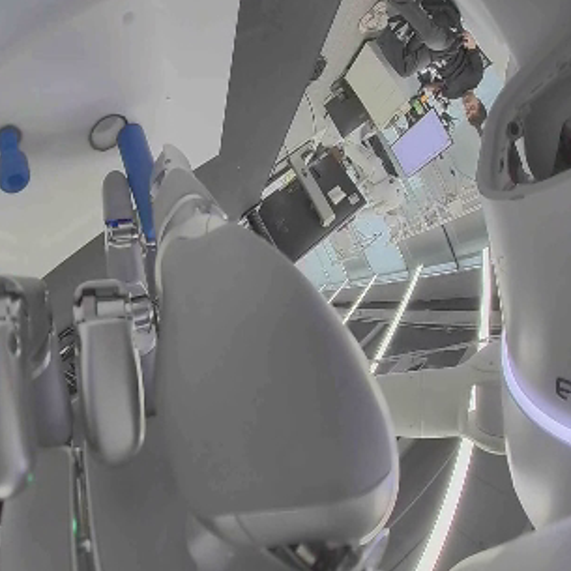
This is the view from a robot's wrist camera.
Input: Any idea how far the spot at (180, 85) is from the spot at (92, 75), in inches? No need to be exact.
Output: 2
Input: Does the spot at (322, 212) appear closer to the camera than the spot at (298, 21) in this picture? Return a boolean.
Output: False
Input: Tell me which of the spot at (92, 75) and the spot at (180, 85) sits nearer to the lens.
Output: spot at (92, 75)
Input: Please determine how far apart the spot at (298, 21) and the spot at (79, 137) are. [inches] No need to be exact.
Output: 6
Input: Which is nearer to the camera, would you say: the spot at (124, 141) or the spot at (79, 137)?
Output: spot at (79, 137)
Input: What's the distance from my viewpoint to the spot at (178, 49), in inches? No need to be exact.
Output: 4
Input: Let me check the distance from the spot at (322, 212) to the spot at (124, 141). [inches] No need to be exact.
Output: 49
